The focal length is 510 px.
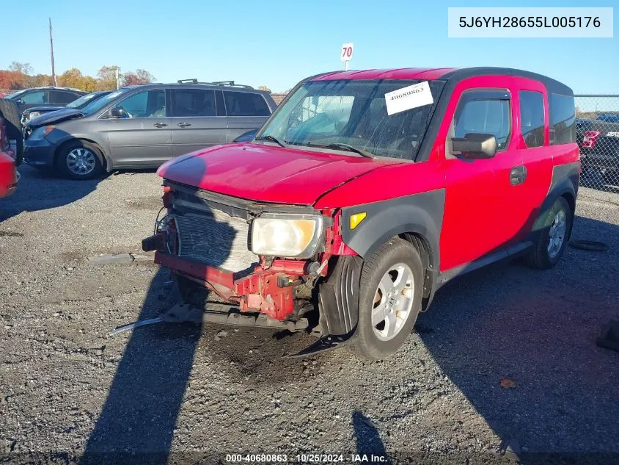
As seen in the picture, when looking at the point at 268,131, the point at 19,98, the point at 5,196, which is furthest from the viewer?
the point at 19,98

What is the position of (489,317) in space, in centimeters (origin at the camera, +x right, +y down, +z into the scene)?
(158, 75, 447)

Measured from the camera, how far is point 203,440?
9.16 ft

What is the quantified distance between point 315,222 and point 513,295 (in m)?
2.85

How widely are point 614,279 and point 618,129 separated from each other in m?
6.92

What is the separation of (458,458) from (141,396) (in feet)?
6.19

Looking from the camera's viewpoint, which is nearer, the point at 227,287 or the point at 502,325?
the point at 227,287

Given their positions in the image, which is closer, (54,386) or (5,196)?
(54,386)

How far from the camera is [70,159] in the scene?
10.1 metres

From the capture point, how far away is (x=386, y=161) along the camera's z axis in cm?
370

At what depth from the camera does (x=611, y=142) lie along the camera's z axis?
11.1m

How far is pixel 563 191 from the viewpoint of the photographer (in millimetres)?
5400

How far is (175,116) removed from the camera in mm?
10565

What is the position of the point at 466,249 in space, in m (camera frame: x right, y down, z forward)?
(1.29, 0.14, 4.18)

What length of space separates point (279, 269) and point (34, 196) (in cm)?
705

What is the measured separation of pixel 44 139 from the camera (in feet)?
32.4

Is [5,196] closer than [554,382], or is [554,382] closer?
[554,382]

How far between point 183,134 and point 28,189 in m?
3.11

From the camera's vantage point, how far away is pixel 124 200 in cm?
856

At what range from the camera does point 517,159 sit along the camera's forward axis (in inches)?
178

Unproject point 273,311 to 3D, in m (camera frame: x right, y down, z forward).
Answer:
(-0.23, 0.50, 3.25)

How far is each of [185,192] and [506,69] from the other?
3.14m

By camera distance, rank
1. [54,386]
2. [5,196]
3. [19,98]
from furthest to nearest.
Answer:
[19,98] → [5,196] → [54,386]
